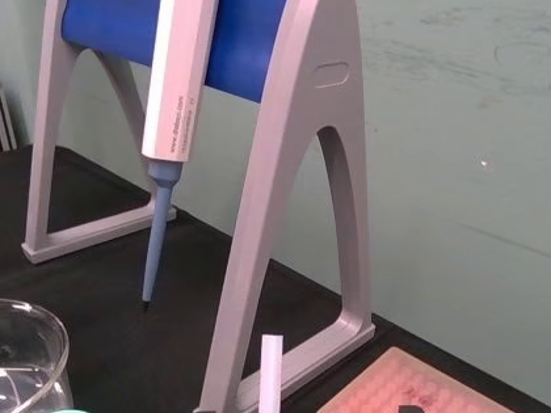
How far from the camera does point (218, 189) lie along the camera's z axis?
987 millimetres

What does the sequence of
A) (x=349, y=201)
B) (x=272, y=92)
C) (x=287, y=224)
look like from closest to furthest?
1. (x=272, y=92)
2. (x=349, y=201)
3. (x=287, y=224)

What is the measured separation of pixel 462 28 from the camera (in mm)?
600

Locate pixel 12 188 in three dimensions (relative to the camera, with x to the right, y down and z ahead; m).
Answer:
(-0.330, -0.022, 0.649)

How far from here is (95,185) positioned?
2.212 ft

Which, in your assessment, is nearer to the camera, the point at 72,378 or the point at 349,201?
the point at 349,201

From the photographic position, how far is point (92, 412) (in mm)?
340

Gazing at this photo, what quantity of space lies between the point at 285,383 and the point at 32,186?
30.8 cm

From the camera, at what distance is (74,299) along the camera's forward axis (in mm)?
452

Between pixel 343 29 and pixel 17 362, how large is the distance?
0.791 feet

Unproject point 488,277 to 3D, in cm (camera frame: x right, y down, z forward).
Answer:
(27.8, 9.3, 66.6)

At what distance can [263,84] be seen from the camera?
28.8 cm

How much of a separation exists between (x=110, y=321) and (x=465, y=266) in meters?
0.470

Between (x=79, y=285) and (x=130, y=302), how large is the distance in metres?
0.059

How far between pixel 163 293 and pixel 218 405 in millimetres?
172

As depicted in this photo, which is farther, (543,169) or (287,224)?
(287,224)

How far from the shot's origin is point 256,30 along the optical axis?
291 mm

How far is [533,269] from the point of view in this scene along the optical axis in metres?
0.623

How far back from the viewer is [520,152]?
0.594 meters

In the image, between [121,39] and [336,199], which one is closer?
[336,199]

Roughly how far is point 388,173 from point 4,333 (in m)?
0.563

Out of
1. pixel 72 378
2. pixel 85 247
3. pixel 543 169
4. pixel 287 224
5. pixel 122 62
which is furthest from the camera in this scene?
pixel 287 224

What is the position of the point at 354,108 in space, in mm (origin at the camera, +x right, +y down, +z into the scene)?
(45, -56, 301)
